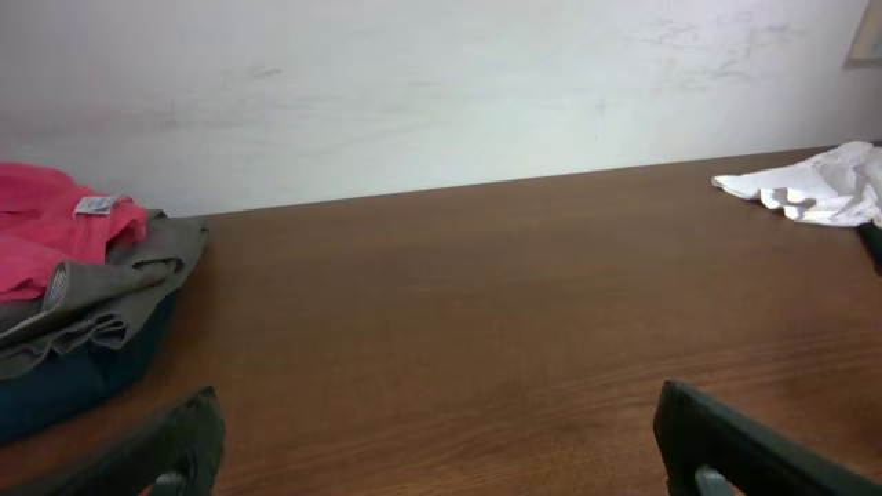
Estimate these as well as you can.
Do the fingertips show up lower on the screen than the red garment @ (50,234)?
yes
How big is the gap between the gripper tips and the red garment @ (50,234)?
approximately 371 millimeters
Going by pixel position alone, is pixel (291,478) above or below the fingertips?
below
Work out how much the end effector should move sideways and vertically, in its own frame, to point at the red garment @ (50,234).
left by 288 millimeters, down by 62 millimeters
